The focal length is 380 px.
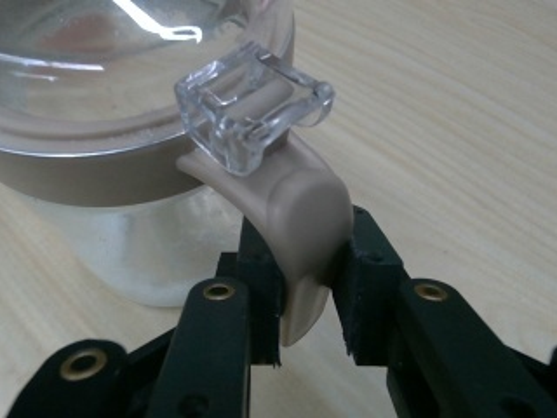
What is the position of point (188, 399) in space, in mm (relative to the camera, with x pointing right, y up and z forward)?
(-12, -25, 48)

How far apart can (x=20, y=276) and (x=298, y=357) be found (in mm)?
111

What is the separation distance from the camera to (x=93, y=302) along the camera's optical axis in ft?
0.461

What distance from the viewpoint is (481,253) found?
0.161 m

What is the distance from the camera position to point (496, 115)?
0.667 feet

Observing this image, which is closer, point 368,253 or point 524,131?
point 368,253

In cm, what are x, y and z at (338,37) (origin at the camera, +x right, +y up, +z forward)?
(3.6, 10.4, 22.9)

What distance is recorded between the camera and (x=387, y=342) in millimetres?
78

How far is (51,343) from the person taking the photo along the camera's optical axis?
0.132 metres

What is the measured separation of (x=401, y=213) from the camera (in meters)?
0.169

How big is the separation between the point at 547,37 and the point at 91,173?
28.5cm

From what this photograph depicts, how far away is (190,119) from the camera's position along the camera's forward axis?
0.259 ft

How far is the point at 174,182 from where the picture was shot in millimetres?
90

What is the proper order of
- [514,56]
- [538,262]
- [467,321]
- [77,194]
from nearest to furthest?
[467,321] → [77,194] → [538,262] → [514,56]

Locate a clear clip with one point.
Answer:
[251, 105]

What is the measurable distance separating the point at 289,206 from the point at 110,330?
0.098 m

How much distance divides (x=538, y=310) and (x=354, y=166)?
0.095 m
